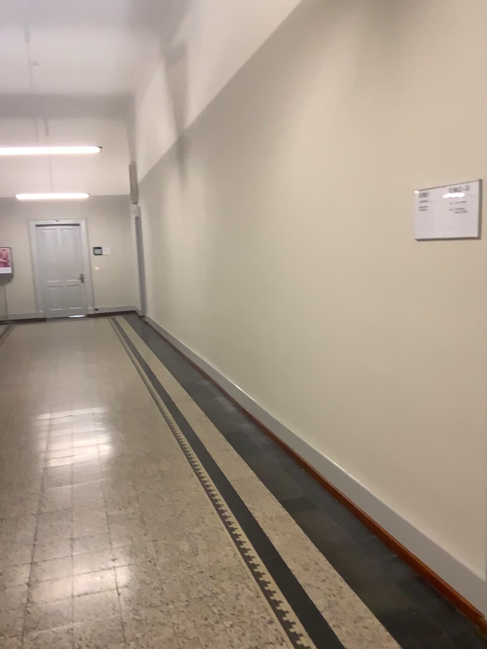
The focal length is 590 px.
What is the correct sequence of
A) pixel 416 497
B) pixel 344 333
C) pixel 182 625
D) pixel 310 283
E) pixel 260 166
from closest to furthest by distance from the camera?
pixel 182 625 < pixel 416 497 < pixel 344 333 < pixel 310 283 < pixel 260 166

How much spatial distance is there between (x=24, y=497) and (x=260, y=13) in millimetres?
3683

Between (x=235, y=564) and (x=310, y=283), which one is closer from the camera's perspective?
(x=235, y=564)

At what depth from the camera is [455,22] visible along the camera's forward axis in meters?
2.24

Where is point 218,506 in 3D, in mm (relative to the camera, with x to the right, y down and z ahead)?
(-149, 1097, 3553)

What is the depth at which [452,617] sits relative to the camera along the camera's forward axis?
2.39 m

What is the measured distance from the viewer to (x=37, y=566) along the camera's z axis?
291cm

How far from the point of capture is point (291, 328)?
4.17 metres

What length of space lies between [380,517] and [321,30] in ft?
8.96

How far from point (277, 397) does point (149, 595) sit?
2155 millimetres

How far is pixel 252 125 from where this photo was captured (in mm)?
4793

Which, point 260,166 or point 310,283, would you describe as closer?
point 310,283

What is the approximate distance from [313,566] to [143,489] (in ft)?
4.64

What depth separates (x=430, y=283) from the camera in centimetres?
255

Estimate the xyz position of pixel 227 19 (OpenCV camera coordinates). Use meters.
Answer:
(-0.13, -2.52, 4.88)

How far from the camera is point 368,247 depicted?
3046mm

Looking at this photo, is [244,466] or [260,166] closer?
[244,466]

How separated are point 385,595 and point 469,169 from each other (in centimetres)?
181

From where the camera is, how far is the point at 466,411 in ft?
7.75

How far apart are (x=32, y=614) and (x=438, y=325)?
7.02 ft

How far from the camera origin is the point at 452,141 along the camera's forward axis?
232 centimetres

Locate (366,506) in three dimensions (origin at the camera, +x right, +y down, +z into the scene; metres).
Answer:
(0.68, 1.00, 3.24)

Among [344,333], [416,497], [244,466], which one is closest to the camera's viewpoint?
[416,497]
